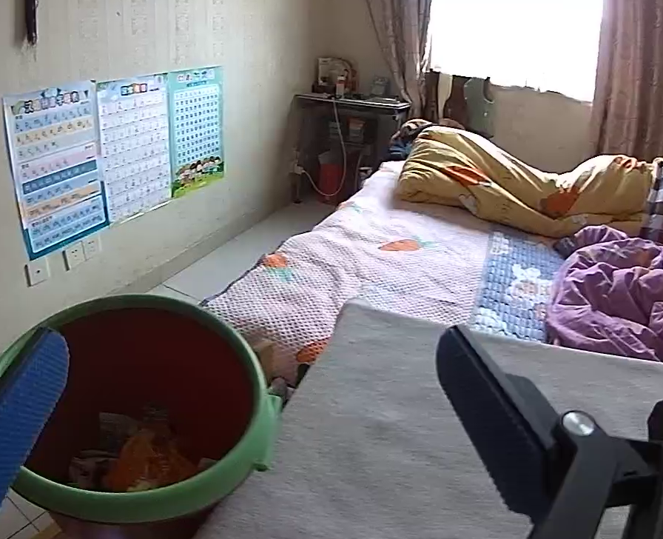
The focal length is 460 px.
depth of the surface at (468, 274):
1.32 m
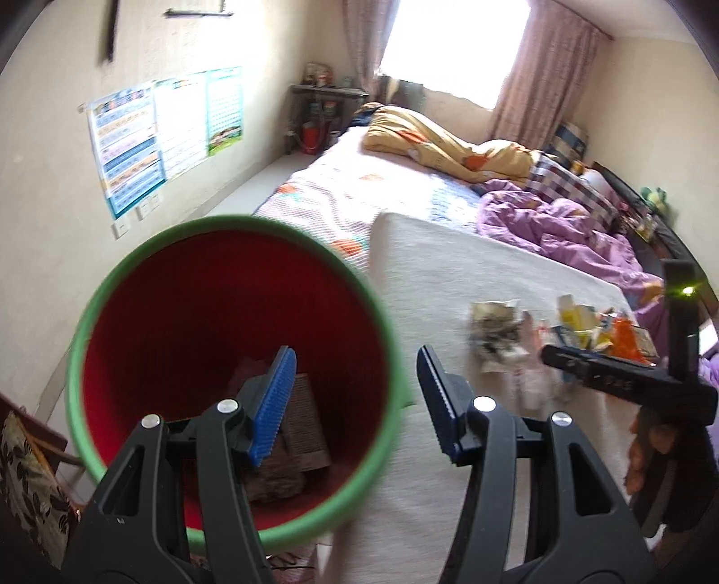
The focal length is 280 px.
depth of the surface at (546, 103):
1.74 m
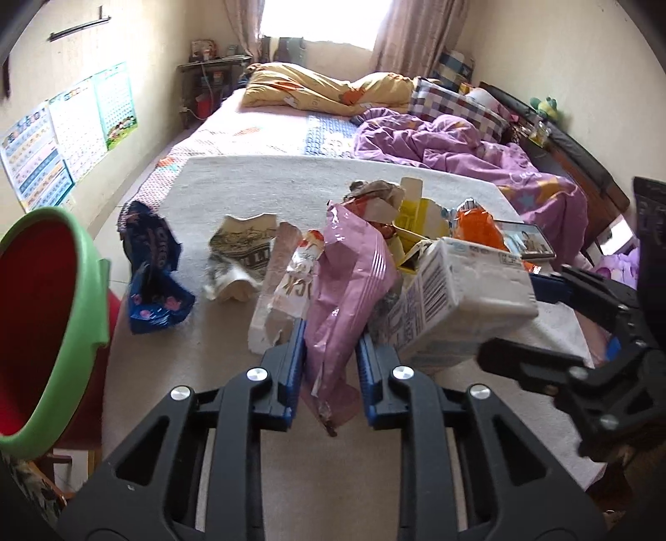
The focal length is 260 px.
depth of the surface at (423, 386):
0.07 m
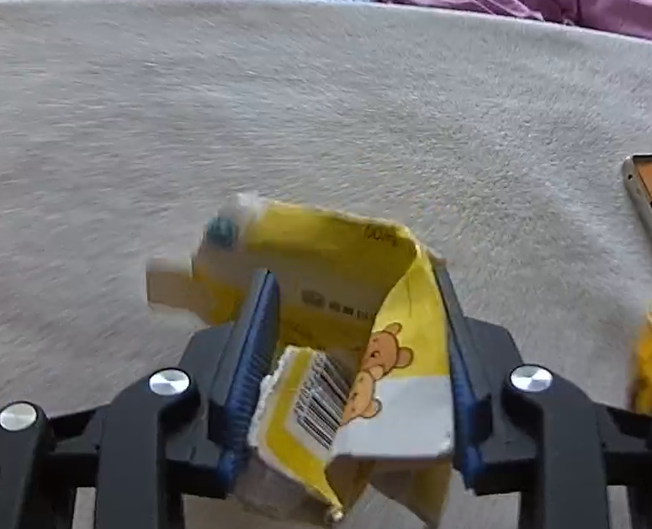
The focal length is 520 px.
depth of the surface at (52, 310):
0.17 m
